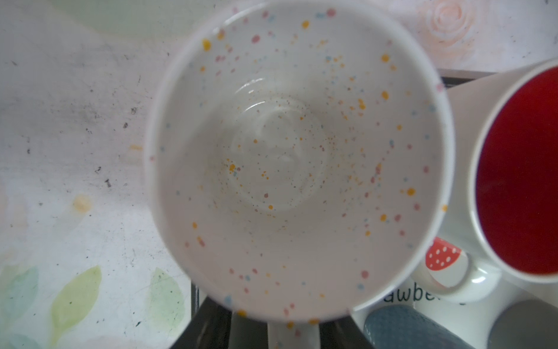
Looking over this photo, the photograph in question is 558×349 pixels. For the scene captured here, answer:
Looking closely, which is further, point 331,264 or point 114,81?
point 114,81

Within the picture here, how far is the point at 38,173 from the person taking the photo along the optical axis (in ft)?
0.445

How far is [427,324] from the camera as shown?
15.0 cm

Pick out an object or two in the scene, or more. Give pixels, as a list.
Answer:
- speckled white mug [298,211]

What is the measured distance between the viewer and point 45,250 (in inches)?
5.59

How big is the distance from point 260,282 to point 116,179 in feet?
0.451

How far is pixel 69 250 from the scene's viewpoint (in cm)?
14.4

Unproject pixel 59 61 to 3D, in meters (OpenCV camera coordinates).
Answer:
(-0.151, -0.073, 0.129)

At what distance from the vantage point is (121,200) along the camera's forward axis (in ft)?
0.473

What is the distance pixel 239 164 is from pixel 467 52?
199 mm

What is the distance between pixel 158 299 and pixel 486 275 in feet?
0.673

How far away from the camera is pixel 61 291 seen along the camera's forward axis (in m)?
0.146

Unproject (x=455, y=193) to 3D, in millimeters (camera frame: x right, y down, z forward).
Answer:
(70, 7, 82)

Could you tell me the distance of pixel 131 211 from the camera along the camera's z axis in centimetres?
14.6

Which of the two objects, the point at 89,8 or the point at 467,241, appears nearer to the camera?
the point at 467,241

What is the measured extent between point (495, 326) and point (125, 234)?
0.320 meters

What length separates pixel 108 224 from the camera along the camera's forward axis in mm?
145

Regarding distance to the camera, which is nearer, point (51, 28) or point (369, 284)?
point (369, 284)
